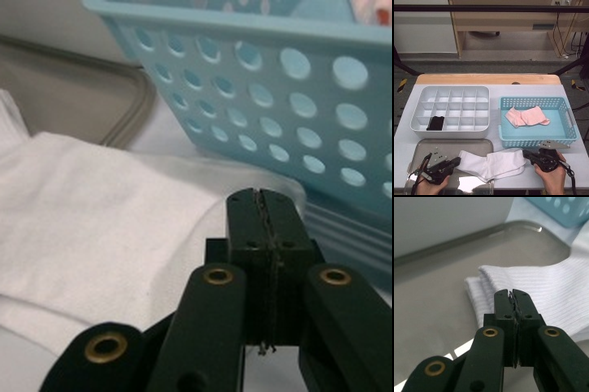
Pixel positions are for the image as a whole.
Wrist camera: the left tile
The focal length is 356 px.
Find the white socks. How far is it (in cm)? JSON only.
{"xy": [59, 221], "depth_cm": 17.2}
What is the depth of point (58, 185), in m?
0.182
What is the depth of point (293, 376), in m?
0.113
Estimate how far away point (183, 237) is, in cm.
14.6
